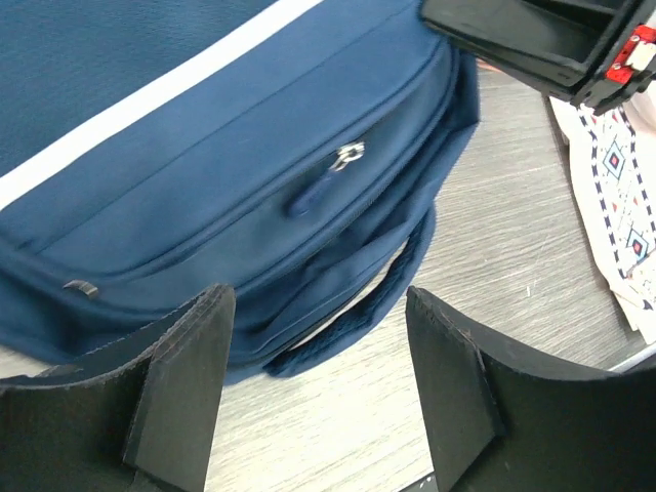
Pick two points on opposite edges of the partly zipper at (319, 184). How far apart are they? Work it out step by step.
Physical span ≈ 5.1 cm
Endpoints: (288, 217), (361, 140)
Span in the image = √((361 − 288)² + (217 − 140)²) = 106 px
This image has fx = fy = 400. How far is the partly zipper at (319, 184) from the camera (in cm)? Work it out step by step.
Depth = focal length × physical span / span in the image = 400 × 5.1 / 106 = 19.2 cm
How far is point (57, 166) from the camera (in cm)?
14.0
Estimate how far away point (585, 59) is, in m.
0.165
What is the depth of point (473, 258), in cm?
33.0
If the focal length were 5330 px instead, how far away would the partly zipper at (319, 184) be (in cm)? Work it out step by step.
Depth = focal length × physical span / span in the image = 5330 × 5.1 / 106 = 256.4 cm
